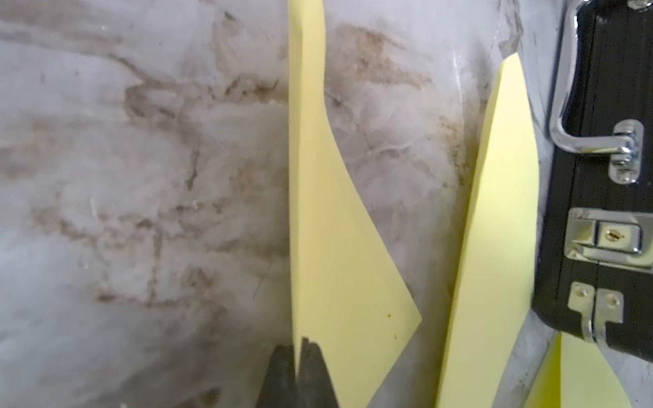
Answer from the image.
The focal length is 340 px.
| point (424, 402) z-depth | 6.7 in |
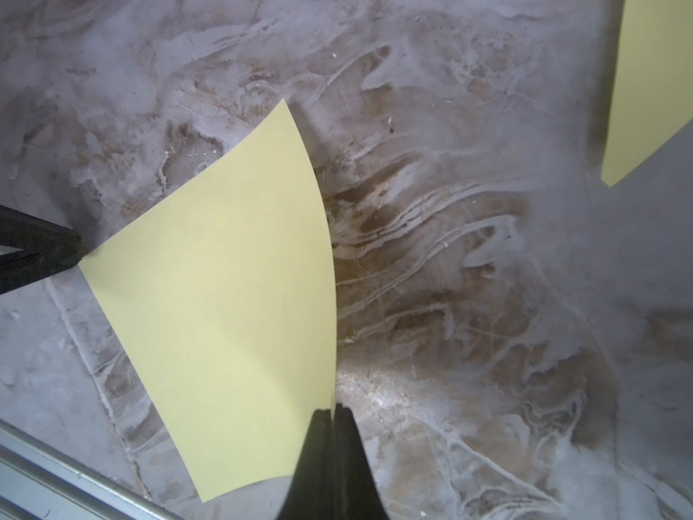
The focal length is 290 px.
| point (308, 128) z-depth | 5.7 in |
